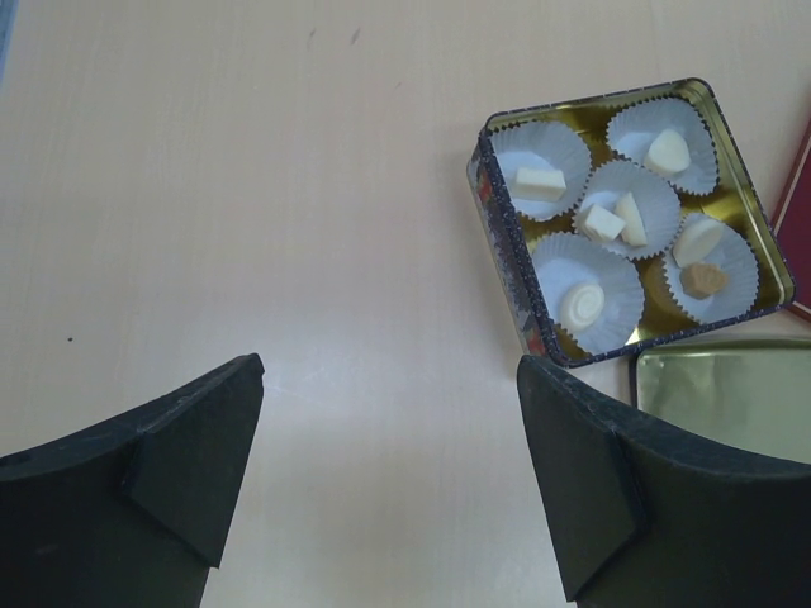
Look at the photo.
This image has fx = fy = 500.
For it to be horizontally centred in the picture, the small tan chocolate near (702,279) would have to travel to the left.
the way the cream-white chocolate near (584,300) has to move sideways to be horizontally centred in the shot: left.
